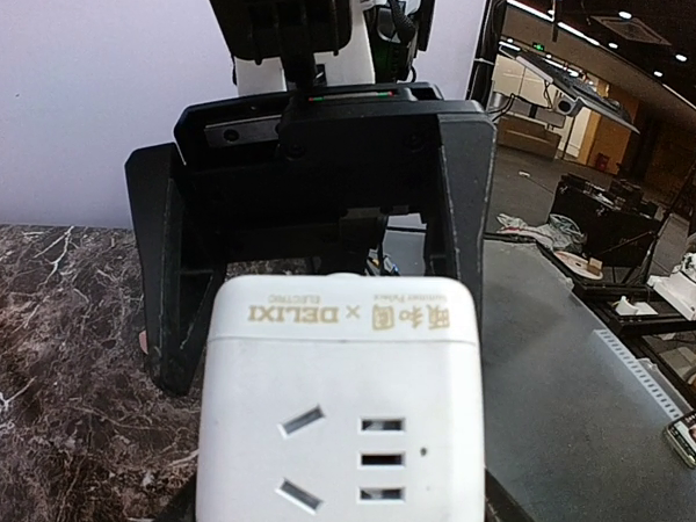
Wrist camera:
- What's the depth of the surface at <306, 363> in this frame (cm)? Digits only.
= 7.1
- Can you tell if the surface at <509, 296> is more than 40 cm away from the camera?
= yes
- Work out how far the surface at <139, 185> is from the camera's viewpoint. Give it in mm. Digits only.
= 117
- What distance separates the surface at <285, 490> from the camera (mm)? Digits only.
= 61
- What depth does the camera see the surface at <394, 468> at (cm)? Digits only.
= 6.3
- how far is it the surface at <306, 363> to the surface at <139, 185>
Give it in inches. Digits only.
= 3.5
